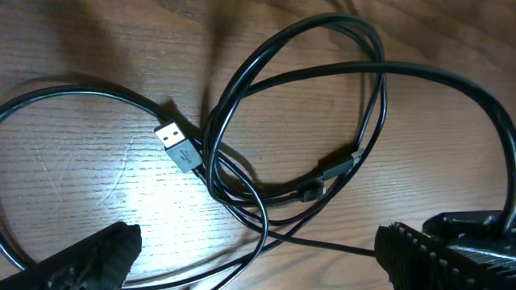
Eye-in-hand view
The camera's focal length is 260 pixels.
### Lateral shift needed to align the end effector with the USB plug seen at 180,149? (Unit: centimeters)
left by 4.4cm

### How far away along the pointing direction is the USB plug seen at 180,149 from the gripper fingertips? (Unit: centimeters)
about 6.1cm

